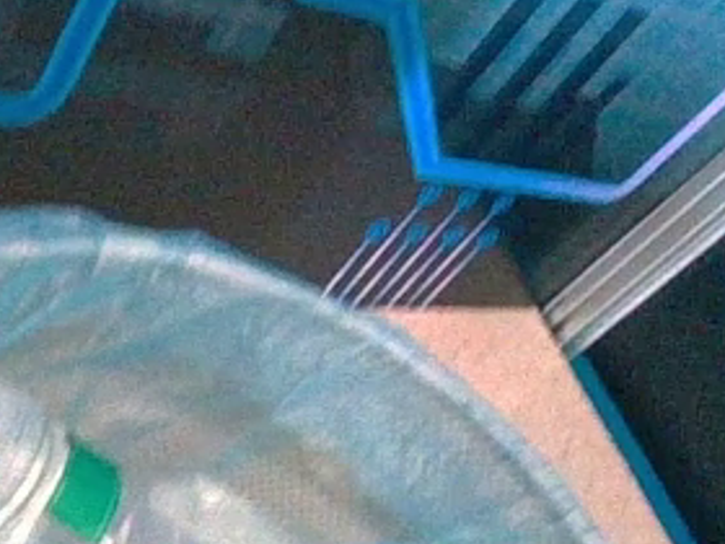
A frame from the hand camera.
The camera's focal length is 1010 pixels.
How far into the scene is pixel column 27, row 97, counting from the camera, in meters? 0.461m
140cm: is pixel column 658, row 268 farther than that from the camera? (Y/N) N
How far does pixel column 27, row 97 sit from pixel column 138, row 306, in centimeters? 23.2cm
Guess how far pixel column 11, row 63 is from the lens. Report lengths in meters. 0.440m
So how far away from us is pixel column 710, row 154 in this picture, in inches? 31.1in
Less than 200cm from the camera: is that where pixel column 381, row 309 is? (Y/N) Y
